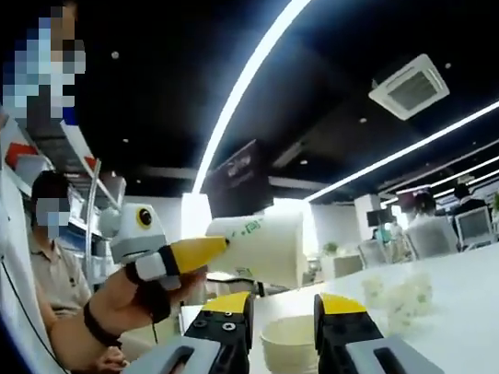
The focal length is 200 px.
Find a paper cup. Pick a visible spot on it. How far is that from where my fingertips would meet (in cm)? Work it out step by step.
Where the fingertips would meet: pixel (295, 286), depth ≈ 12.8 cm
Paper cup: pixel (264, 251), depth ≈ 14.6 cm
Forward = object depth − fingertip depth = 14.6 − 12.8 = 1.8 cm
Right of the fingertips ≈ -2.3 cm
Down from the fingertips ≈ -2.1 cm
Total distance = √(forward² + right² + down²) = √(1.8² + (-2.3)² + (-2.1)²) = 3.6 cm
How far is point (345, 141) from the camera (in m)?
3.461
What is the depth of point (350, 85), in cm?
215.6
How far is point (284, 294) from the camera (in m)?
0.894
